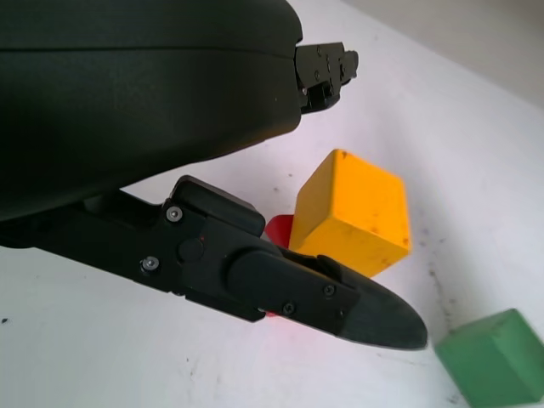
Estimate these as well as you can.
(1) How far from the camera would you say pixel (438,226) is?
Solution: Roughly 0.335 m.
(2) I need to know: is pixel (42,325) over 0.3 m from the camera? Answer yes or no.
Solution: no
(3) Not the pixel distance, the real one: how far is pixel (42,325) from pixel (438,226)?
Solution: About 0.331 m, straight-line.
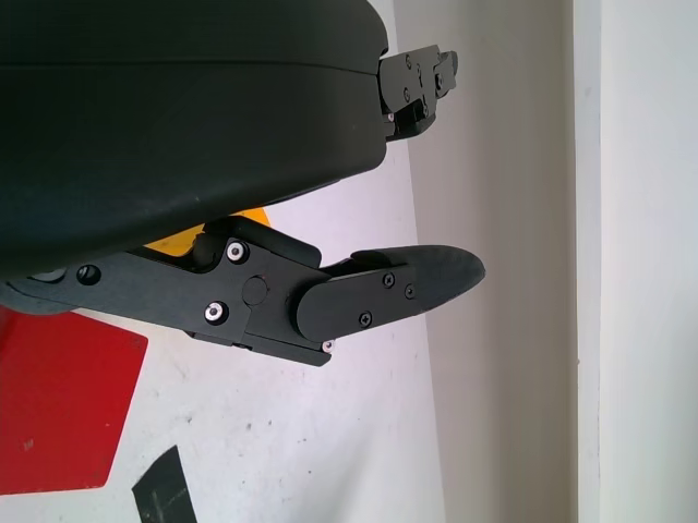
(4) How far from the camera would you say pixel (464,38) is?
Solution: Roughly 0.500 m.
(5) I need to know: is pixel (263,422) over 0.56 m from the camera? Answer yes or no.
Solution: no
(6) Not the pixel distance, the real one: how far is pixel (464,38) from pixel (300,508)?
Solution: About 0.515 m, straight-line.
